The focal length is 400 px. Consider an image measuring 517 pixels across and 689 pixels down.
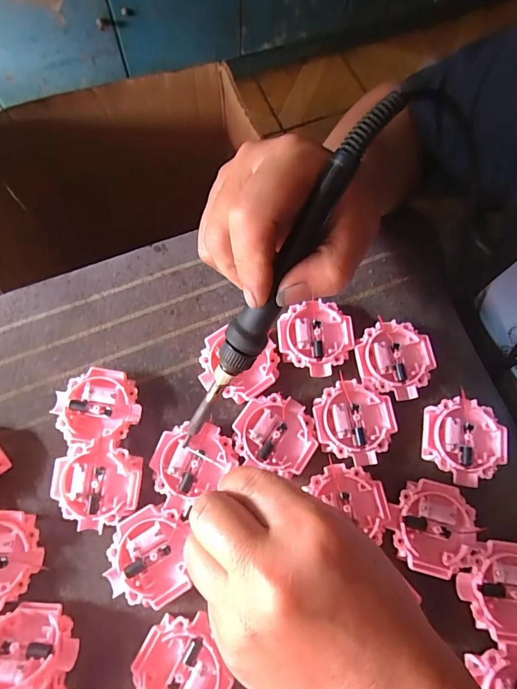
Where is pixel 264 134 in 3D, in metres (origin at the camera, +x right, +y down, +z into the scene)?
(0.018, -0.626, 1.204)

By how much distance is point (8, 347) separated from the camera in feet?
0.948

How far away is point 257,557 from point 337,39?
1.517 m

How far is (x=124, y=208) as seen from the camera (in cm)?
77.4

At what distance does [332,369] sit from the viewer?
0.279m

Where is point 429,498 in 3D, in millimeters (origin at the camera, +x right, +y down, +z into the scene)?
(106, 96, 250)

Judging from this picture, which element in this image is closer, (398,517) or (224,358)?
(224,358)

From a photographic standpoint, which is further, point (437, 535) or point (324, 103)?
point (324, 103)

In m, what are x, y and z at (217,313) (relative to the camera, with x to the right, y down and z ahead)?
(-0.031, -0.023, 0.300)

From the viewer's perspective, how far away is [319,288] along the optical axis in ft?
0.618

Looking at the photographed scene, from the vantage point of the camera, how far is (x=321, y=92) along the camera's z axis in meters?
1.236

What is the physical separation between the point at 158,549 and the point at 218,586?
84 mm

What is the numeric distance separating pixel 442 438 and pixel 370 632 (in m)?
0.140

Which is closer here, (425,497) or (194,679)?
(194,679)

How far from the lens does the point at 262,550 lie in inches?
6.32

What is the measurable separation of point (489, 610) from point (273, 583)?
0.161 meters

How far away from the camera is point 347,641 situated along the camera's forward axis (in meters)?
0.155

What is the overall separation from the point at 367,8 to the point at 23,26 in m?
0.948

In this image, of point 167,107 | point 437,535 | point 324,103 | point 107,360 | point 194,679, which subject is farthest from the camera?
point 324,103

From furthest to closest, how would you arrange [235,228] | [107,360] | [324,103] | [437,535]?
[324,103] > [107,360] > [437,535] > [235,228]

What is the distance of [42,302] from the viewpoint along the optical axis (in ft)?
0.983

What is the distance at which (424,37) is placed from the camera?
4.582 feet

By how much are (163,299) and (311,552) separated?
20.8 cm
